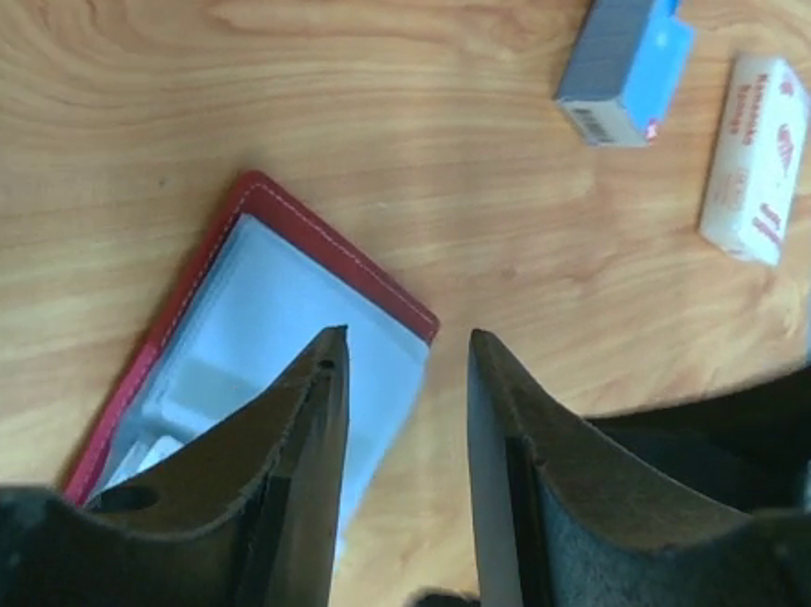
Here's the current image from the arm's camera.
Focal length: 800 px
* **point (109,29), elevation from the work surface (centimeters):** 0
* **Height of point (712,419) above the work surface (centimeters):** 11
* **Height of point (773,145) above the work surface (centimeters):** 3
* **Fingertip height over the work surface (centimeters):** 10
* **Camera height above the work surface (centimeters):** 20
